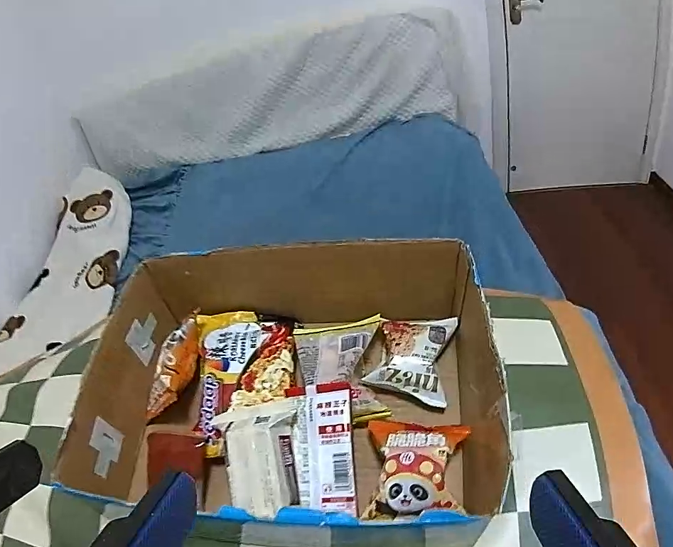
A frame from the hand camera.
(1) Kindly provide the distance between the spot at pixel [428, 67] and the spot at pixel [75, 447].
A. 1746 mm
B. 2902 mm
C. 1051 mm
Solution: A. 1746 mm
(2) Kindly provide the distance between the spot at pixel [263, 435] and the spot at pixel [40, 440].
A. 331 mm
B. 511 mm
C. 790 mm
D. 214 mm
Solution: A. 331 mm
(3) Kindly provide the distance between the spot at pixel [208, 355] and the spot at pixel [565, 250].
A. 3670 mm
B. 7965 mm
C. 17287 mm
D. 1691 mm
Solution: D. 1691 mm
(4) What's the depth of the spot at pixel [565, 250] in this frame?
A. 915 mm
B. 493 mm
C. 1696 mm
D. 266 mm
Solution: C. 1696 mm
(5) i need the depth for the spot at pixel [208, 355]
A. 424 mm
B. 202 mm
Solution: A. 424 mm
